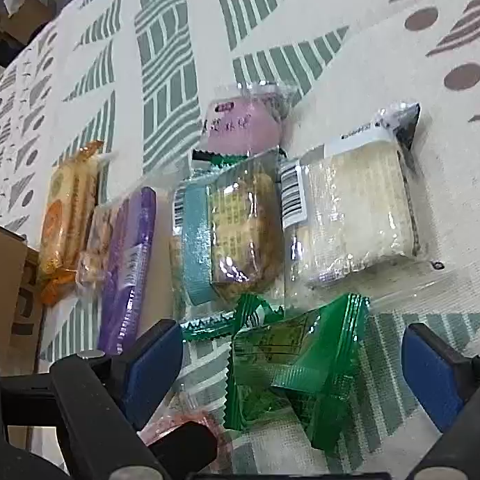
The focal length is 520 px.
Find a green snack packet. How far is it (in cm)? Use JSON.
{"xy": [300, 363], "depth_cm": 16.0}
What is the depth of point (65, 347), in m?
0.284
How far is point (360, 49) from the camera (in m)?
0.255
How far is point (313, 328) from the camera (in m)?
0.167
